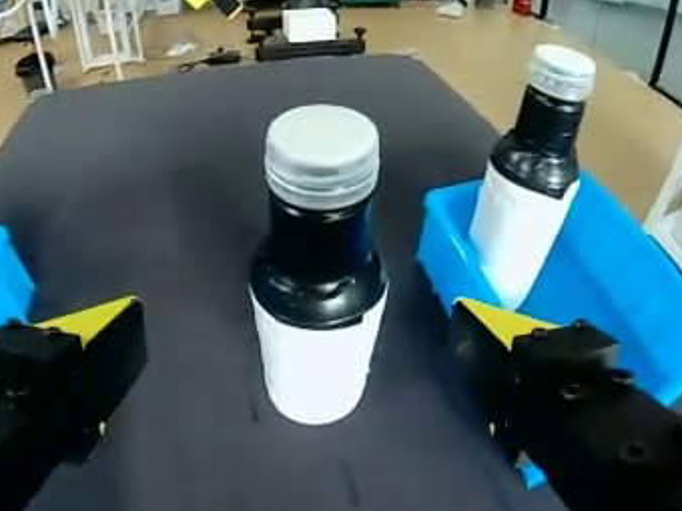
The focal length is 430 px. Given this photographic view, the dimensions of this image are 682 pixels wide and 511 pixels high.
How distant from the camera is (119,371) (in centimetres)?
8.8

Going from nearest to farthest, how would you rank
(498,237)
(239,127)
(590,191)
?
(498,237)
(590,191)
(239,127)

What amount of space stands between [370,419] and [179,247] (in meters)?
0.221

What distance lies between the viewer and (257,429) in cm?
25.7

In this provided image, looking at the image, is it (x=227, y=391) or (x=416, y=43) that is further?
(x=416, y=43)

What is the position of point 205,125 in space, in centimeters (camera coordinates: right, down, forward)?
(-17.3, -16.2, 50.2)

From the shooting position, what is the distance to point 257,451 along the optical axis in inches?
9.71

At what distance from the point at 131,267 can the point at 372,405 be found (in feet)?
0.750

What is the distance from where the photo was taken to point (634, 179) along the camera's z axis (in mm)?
1699

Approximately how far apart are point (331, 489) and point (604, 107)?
277.6 cm

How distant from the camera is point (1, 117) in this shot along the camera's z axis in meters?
1.850

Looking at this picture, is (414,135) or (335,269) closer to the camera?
(335,269)

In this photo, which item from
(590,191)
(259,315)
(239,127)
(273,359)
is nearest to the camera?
(259,315)

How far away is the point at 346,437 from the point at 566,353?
21.4 centimetres

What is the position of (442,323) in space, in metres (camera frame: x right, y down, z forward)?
(0.078, 0.055, 0.322)

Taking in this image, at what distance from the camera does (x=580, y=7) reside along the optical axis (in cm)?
293.3

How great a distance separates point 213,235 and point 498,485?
309 millimetres

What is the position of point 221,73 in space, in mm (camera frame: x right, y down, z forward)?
(-190, -285, 609)

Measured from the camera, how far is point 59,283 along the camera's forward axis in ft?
1.032

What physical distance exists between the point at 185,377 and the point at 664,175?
233.7 cm

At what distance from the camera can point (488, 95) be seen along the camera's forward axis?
222.2cm

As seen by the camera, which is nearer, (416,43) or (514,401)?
(514,401)

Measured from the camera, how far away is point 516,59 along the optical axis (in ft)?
8.582
